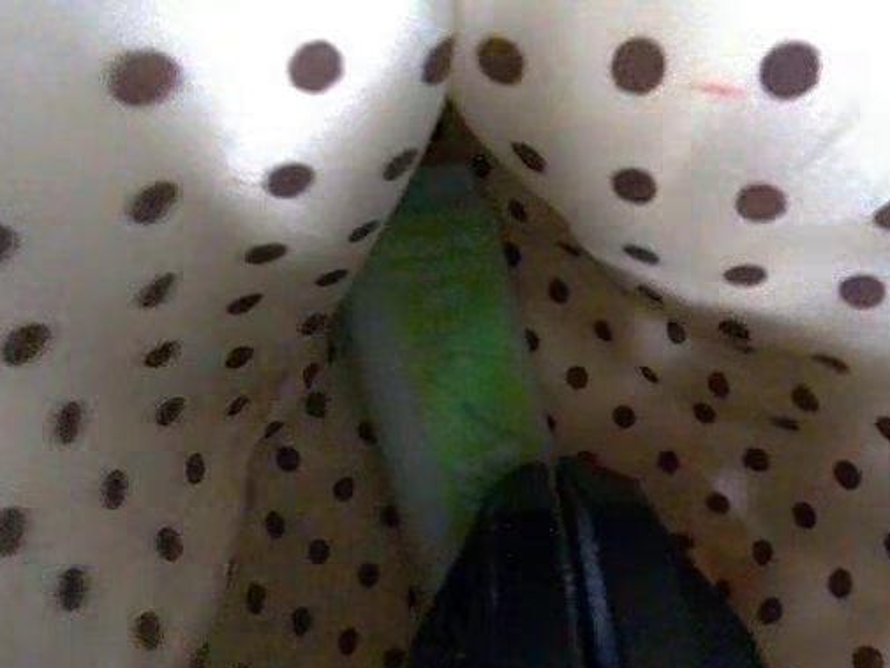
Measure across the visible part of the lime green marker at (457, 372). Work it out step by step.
True size ≈ 2.4 cm
Edges: (363, 399), (526, 354)
Apparent size = √((526 - 363)² + (399 - 354)²) = 169 px
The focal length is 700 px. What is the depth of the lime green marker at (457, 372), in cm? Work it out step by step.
Distance = focal length · true size / apparent size = 700 · 2.4 / 169 = 9.9 cm
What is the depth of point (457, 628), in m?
0.068
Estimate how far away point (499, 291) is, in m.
0.094
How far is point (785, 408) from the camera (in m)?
0.095
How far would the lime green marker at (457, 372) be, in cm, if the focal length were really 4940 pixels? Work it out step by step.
Distance = focal length · true size / apparent size = 4940 · 2.4 / 169 = 70.2 cm
